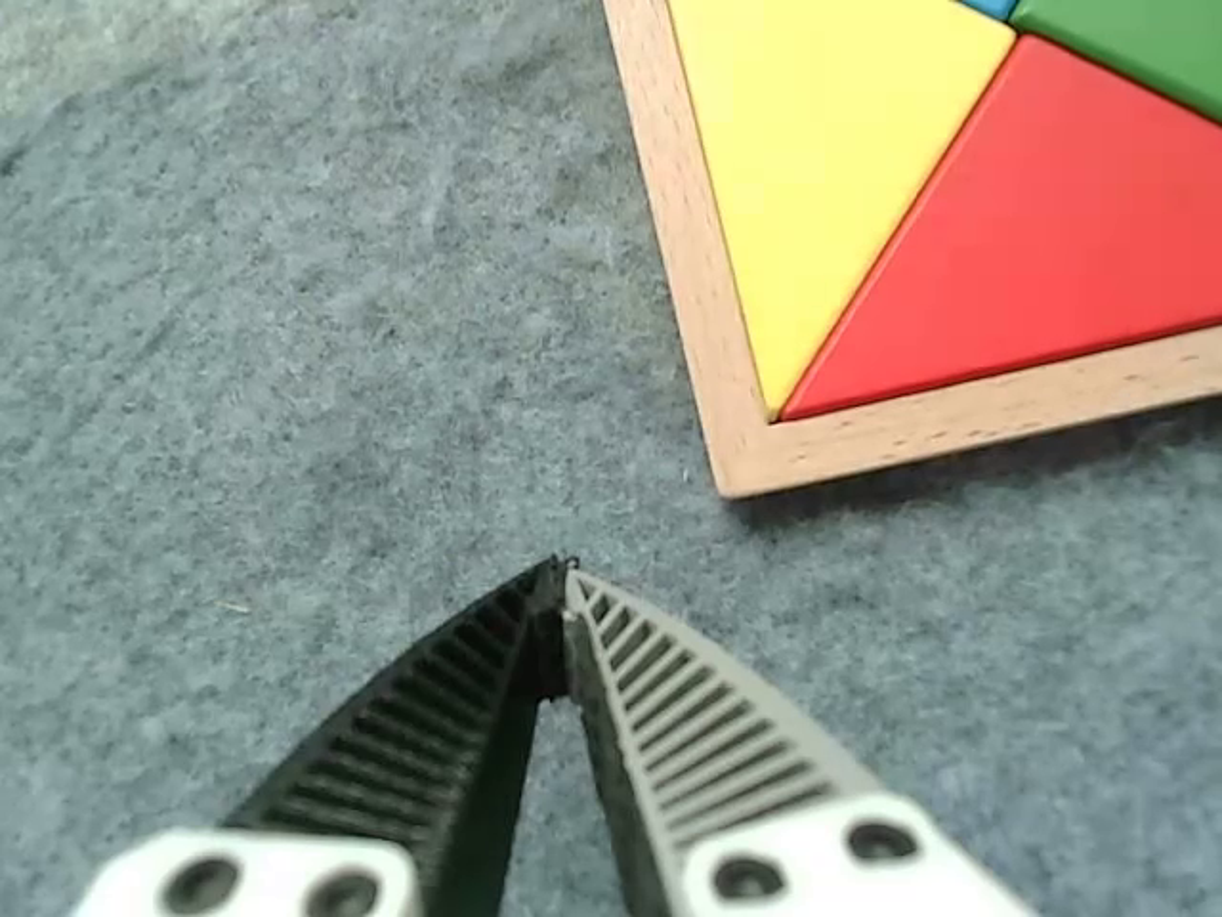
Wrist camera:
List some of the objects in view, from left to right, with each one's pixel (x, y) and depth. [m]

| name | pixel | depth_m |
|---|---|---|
| yellow triangle block | [820, 123] | 0.131 |
| wooden puzzle tray | [1051, 258] | 0.125 |
| red triangle block | [1077, 211] | 0.125 |

